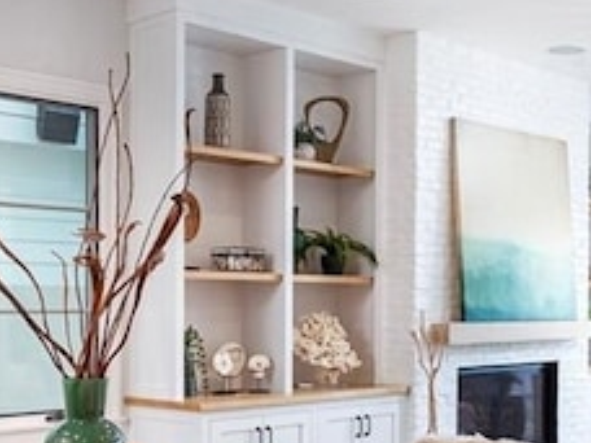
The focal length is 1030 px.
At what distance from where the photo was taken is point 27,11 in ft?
17.0

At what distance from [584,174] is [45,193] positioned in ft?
12.7

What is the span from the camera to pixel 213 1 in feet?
17.6

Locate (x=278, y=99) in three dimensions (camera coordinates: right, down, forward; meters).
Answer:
(-0.08, -0.66, 5.77)

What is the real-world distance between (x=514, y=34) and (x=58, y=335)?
10.1 ft

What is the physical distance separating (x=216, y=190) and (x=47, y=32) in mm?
1210

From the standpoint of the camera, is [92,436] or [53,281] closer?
[92,436]

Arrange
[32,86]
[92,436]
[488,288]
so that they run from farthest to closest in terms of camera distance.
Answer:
1. [488,288]
2. [32,86]
3. [92,436]

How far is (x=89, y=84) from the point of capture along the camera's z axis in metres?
5.37

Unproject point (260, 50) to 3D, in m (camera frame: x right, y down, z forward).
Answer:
(-0.18, -0.93, 5.85)

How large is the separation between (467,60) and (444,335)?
1.70 meters

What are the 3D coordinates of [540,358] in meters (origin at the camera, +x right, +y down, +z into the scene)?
(1.66, 0.93, 6.83)

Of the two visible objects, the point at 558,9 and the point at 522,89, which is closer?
the point at 558,9

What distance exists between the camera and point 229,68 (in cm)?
598

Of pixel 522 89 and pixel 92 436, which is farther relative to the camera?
pixel 522 89

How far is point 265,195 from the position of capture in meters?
5.81

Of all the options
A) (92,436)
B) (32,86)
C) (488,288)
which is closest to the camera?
(92,436)

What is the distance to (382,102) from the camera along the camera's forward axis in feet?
20.4

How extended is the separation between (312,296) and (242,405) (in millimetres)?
1318

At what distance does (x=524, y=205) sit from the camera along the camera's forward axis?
665 centimetres

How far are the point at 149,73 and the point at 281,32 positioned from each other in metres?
0.80

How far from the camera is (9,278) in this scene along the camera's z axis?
5083 millimetres

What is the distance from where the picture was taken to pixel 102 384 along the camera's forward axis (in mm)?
2854
